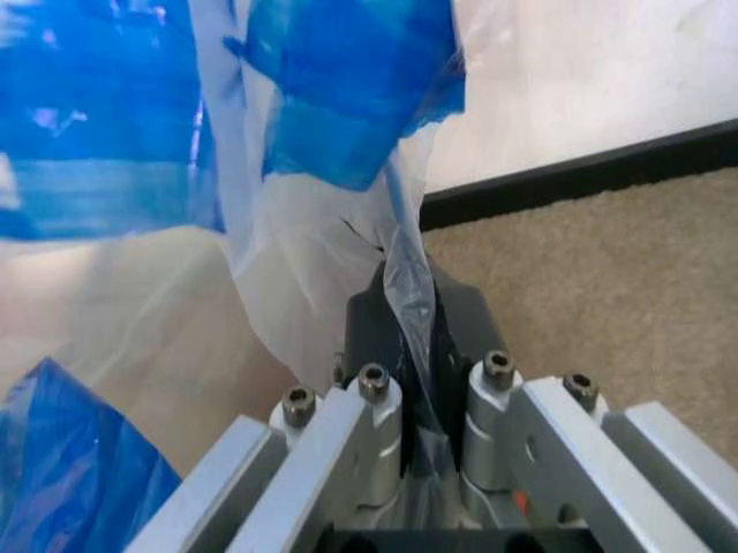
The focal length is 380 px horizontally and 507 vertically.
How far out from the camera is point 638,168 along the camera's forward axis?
443mm

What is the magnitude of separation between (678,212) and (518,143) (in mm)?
191

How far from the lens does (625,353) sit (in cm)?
38.6

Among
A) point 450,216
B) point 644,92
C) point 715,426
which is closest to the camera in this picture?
point 715,426

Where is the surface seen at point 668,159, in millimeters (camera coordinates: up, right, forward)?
(104, 352, 431)

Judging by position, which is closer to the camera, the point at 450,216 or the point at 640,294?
the point at 640,294

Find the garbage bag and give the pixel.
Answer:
(334, 138)

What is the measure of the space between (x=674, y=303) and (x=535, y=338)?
138 mm

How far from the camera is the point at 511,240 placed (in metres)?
0.494

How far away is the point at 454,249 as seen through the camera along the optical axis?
0.518 m

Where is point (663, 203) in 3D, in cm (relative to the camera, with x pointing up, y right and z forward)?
(6.6, 35.2, 43.8)

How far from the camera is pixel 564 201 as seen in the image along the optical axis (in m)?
0.486

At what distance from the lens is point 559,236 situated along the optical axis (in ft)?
1.549

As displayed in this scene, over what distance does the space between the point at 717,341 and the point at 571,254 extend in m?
0.149

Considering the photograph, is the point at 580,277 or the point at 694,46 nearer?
the point at 694,46

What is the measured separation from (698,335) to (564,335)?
11.8cm

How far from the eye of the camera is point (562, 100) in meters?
0.404

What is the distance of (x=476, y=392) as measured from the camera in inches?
3.42
